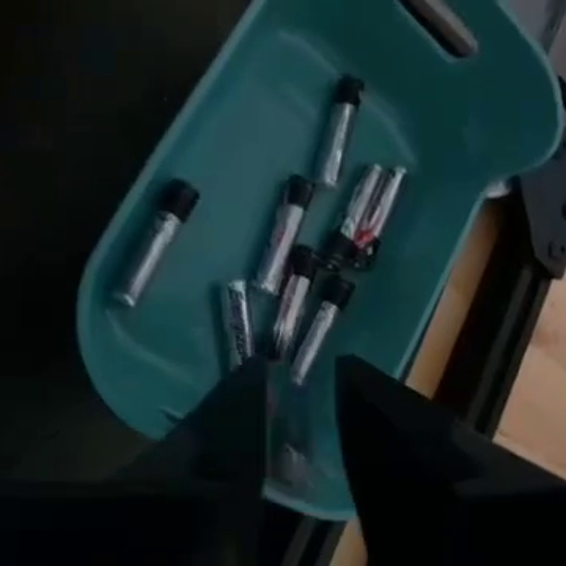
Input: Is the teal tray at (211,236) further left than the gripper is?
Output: Yes.
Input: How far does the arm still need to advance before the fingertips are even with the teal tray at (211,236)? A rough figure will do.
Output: 7 cm.
